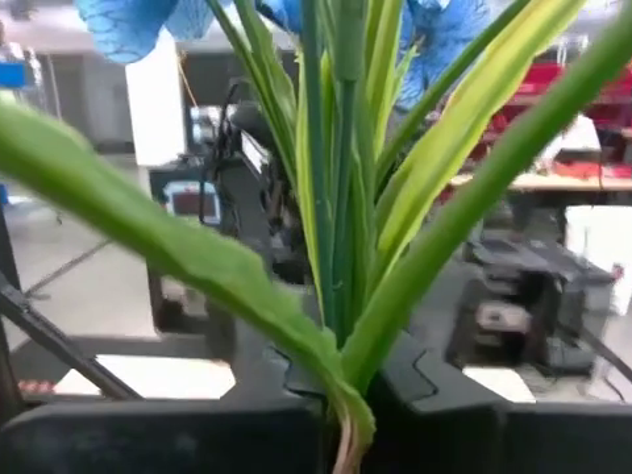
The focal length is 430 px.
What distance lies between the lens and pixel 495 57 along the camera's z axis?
0.079m

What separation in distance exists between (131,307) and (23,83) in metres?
2.458

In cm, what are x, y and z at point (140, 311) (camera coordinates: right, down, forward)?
(-107.3, 45.3, 253.4)

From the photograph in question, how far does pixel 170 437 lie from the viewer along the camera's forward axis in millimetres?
34

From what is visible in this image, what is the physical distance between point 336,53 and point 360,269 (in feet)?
0.136

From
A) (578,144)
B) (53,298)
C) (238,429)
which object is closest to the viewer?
(238,429)

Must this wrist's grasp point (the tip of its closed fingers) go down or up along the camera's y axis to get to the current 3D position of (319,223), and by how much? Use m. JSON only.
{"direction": "up", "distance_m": 0.022}

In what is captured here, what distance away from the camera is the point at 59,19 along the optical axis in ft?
12.620

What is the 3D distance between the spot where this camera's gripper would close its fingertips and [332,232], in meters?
0.032

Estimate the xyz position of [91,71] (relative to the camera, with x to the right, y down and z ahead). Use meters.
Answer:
(-2.240, -1.649, 4.110)

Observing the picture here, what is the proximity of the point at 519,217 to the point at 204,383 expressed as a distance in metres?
3.169

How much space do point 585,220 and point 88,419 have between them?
2840 millimetres

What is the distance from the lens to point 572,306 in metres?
2.024

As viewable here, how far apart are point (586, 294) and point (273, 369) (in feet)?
7.428

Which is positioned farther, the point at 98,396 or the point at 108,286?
the point at 108,286

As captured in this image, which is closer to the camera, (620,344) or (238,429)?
(238,429)

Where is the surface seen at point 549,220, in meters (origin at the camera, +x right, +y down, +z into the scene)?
(1.681, -0.119, 3.129)

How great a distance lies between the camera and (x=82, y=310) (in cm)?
255.5

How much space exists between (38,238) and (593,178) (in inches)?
174.64

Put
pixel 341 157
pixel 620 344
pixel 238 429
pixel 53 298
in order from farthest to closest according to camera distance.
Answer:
pixel 53 298 → pixel 620 344 → pixel 341 157 → pixel 238 429

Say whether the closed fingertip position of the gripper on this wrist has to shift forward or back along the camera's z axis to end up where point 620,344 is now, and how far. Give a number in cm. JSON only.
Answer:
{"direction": "forward", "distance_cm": 220.4}

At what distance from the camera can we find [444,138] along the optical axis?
0.082 m

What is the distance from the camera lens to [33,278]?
2977mm

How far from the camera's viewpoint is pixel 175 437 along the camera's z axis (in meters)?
0.034

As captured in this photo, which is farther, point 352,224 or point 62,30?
point 62,30

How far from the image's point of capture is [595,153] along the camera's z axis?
9.276ft

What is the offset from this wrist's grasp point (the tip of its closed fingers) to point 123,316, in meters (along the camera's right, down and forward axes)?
(-1.166, 0.460, 2.383)
